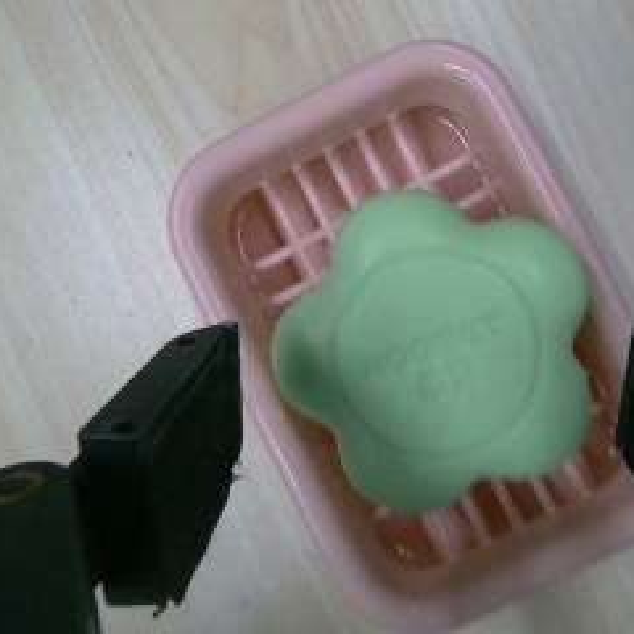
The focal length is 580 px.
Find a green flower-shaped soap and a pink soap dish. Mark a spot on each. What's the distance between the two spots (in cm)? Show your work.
Green flower-shaped soap: pixel (431, 365), depth ≈ 10.6 cm
Pink soap dish: pixel (212, 199), depth ≈ 12.9 cm
Offset in the image plane ≈ 5.9 cm
Depth offset = 12.9 − 10.6 = 2.3 cm
Total distance = √(offset in the image plane² + depth offset²) = √(5.9² + 2.3²) = 6.3 cm
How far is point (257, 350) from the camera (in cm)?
12.8
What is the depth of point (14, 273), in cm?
16.6
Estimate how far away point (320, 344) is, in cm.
11.0
